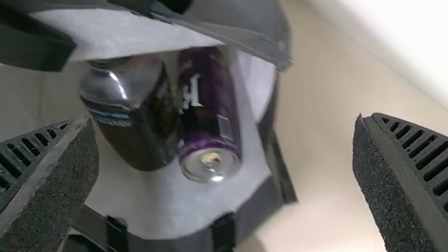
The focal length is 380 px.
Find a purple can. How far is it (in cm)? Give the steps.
Pixel: (210, 137)
Opposite edges: (179, 116), (236, 113)
Size in pixels = √((236 − 179)² + (116 − 113)²) = 57 px
Real size ≈ 5.6 cm
Depth = focal length × real size ÷ size in pixels = 380 × 5.6 ÷ 57 = 37.3 cm
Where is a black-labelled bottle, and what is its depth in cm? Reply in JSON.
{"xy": [125, 92], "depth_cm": 30.9}
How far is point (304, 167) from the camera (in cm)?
38.8
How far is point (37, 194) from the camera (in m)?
0.079
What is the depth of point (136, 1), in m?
0.229
